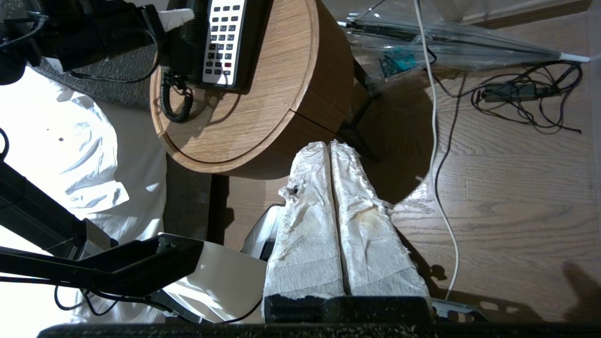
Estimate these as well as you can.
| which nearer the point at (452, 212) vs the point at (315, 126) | The point at (315, 126) |
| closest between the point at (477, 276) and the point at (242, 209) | The point at (477, 276) |
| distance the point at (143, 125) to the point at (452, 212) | 0.979m |
